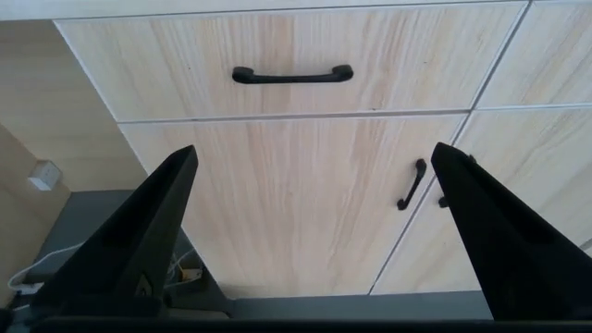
Input: Say how far the drawer fronts seen at (296,138) is from pixel (31,104). Tell me briefly.
Output: roughly 98.2 centimeters
Input: Please report the distance between the lens and the drawer fronts seen at (296,138). Tell me briefly.
Output: Maybe 42.6 centimeters.
Input: Between pixel (279,32) and pixel (31,104), what's closest to the camera? Answer in a sentence.
Output: It's pixel (279,32).
Input: With pixel (314,45) as zero, what's the depth of pixel (9,248)? Tell me briefly.
Output: Just about 72.0 centimeters.
Input: Could you estimate how far pixel (228,178) is from the camera? Tell me briefly.
Output: 49.7 centimeters, roughly.
Input: What depth would a depth sensor at the camera report for pixel (48,135)? Tell me briefly.
Output: Approximately 103.6 centimeters.
Input: Range to pixel (372,114)? Tell me briefly.
Output: 39.9 centimeters or so.
